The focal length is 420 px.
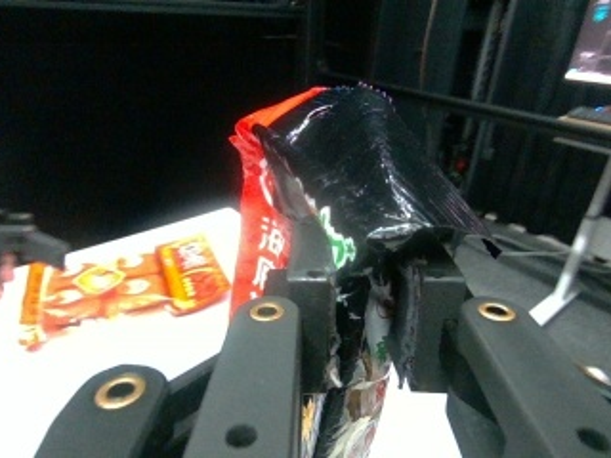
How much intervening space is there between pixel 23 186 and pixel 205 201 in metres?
0.58

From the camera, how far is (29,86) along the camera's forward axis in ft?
3.37

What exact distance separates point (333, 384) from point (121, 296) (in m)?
0.53

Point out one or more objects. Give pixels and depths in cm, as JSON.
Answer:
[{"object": "crumpled black foil", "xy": [371, 191], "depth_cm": 9.2}]

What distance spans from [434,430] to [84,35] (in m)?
1.18

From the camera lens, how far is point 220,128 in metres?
1.47

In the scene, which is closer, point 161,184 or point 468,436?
point 468,436

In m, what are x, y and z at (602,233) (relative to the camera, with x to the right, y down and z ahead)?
(1.085, 0.017, 1.478)

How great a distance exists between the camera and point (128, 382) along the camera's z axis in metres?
0.06

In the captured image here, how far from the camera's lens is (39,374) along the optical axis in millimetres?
453

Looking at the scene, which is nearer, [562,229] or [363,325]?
[363,325]

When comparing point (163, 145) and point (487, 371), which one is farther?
point (163, 145)

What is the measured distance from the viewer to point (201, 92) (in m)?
1.36

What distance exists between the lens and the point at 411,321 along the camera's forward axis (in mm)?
81

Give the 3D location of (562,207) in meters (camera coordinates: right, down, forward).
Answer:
(1.253, -0.107, 1.982)

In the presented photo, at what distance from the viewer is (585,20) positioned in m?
1.30

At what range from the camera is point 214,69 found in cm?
136.5

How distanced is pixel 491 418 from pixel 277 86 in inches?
64.05
